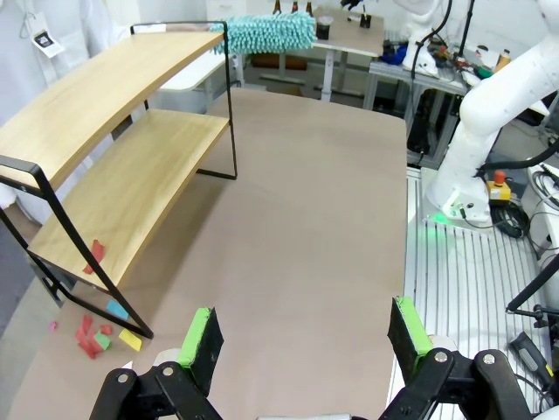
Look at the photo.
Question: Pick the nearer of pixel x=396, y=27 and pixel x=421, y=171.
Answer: Pixel x=421, y=171.

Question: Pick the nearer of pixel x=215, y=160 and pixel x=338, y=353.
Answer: Pixel x=338, y=353.

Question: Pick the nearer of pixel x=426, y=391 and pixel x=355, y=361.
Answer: Pixel x=426, y=391.

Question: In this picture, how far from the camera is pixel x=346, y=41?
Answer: 1805 mm.

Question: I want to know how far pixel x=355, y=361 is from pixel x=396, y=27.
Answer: 3091 mm.

